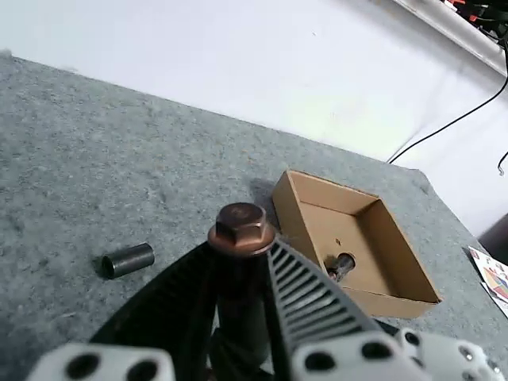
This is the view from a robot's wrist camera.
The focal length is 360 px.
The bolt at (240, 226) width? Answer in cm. 1.8 centimeters or so.
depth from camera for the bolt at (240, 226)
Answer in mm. Depth: 107 millimeters.
